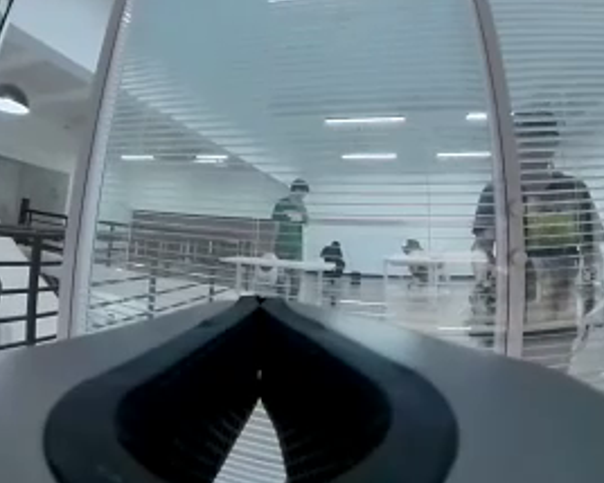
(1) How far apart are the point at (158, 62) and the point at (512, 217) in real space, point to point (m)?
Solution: 0.93 meters
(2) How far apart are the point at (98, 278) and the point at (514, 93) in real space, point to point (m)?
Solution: 1.11 meters
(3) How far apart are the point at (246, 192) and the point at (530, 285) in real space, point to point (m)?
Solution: 0.61 meters
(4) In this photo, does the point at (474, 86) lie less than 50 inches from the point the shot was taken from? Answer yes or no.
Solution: Yes
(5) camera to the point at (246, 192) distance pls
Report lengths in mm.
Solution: 757 millimeters
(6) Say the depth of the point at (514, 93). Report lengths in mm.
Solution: 609 millimeters
